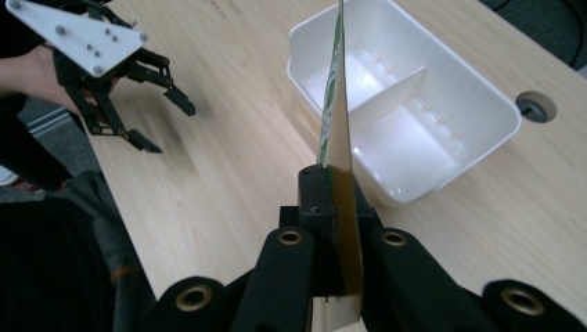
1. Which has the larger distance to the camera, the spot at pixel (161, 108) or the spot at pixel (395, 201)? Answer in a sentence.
Of the spot at pixel (161, 108) and the spot at pixel (395, 201), the more remote from the camera is the spot at pixel (161, 108).
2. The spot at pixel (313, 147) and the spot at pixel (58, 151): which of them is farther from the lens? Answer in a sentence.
Checking the spot at pixel (313, 147) against the spot at pixel (58, 151), the farther from the camera turns out to be the spot at pixel (58, 151).
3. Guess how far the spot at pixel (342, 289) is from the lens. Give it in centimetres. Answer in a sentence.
The camera sees the spot at pixel (342, 289) at a depth of 7.6 cm.
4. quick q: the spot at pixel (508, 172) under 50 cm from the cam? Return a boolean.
True
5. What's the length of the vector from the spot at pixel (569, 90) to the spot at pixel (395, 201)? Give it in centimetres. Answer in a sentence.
Going straight from the spot at pixel (569, 90) to the spot at pixel (395, 201) covers 30.4 cm.
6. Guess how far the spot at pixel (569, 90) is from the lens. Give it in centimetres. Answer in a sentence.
In camera coordinates, the spot at pixel (569, 90) has a depth of 39.5 cm.
